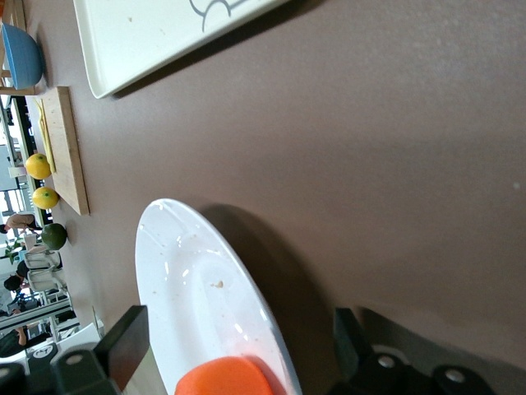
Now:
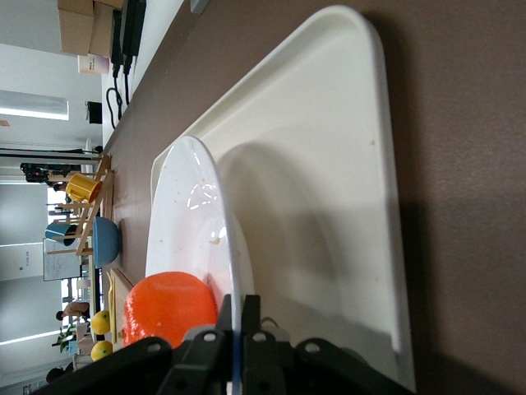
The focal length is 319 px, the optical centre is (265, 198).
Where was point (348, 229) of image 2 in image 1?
out of view
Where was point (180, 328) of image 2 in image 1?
out of view
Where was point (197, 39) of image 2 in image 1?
out of view
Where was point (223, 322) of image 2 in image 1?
on the gripper
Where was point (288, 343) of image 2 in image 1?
on the gripper
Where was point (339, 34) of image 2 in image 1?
out of view
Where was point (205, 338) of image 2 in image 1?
on the gripper
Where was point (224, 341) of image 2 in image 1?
on the gripper
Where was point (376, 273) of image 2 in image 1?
out of view
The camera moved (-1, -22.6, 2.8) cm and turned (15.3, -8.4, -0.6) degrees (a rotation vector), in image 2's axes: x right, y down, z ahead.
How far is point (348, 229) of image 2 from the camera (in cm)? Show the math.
Same point in image 1: out of view, so can't triangulate
Depth ≈ 13.5 cm
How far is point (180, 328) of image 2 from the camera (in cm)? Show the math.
Same point in image 1: out of view, so can't triangulate
Depth ≈ 17.6 cm
